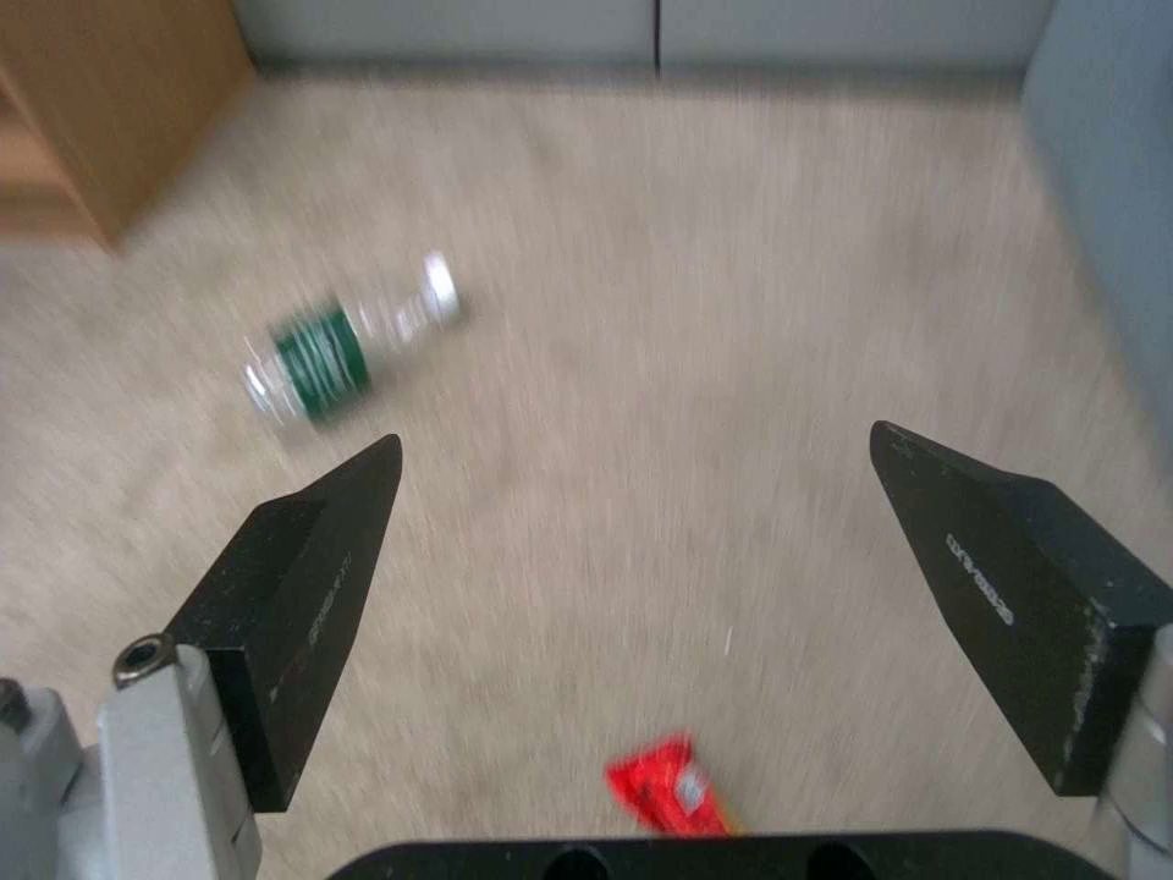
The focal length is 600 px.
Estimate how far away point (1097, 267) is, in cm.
49.0
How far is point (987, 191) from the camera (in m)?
0.589
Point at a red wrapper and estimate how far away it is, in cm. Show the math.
Pixel: (667, 790)
Edge pixels: (634, 815), (709, 779)
Size in the image = √((709 − 634)² + (815 − 779)²) = 83 px
Actual size ≈ 4.5 cm
Depth = focal length × actual size / size in the image = 600 × 4.5 / 83 = 32.5 cm
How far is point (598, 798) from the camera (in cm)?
33.1
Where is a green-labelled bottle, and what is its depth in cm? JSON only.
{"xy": [330, 361], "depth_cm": 45.7}
